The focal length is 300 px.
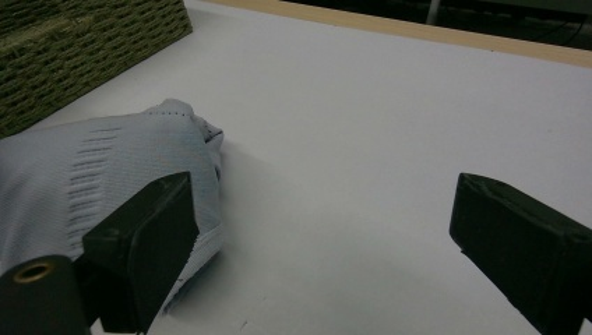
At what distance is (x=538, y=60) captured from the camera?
33.0cm

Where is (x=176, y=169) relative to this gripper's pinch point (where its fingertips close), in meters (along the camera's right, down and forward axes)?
(-0.075, -0.005, 0.058)

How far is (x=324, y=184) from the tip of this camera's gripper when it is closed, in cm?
12.9

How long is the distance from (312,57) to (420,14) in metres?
1.774

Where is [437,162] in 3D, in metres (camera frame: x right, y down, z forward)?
(0.116, -0.004, 0.247)

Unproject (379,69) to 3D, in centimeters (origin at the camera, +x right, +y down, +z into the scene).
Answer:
(9.4, -11.1, 34.2)

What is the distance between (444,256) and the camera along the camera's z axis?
0.639 feet

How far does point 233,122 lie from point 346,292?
7.49 inches

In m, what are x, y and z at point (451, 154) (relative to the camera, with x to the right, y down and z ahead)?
(0.130, -0.011, 0.252)

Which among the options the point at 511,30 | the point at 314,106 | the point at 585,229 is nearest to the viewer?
the point at 585,229

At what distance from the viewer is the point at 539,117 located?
272 mm

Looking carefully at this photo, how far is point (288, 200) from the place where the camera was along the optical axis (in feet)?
0.763

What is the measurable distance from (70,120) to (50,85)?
0.041 meters

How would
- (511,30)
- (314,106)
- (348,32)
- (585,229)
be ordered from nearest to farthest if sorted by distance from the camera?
(585,229)
(314,106)
(348,32)
(511,30)

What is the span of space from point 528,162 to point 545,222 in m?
0.221

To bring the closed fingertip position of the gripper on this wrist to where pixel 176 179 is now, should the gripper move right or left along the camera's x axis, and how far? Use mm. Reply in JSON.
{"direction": "left", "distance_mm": 43}

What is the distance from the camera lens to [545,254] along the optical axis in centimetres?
6.2

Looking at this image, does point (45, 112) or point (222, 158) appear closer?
point (222, 158)

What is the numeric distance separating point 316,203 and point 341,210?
0.064 feet

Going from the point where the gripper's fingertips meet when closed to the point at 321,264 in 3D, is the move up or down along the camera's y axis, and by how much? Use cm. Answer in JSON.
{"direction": "down", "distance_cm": 5.7}

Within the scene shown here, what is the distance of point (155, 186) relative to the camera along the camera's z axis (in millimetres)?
83

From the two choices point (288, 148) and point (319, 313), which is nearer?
point (319, 313)

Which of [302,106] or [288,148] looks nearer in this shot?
[288,148]

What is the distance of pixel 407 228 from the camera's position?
0.210 meters

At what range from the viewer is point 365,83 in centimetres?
32.7

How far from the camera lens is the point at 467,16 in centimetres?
172.4

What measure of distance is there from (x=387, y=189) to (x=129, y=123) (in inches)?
7.10
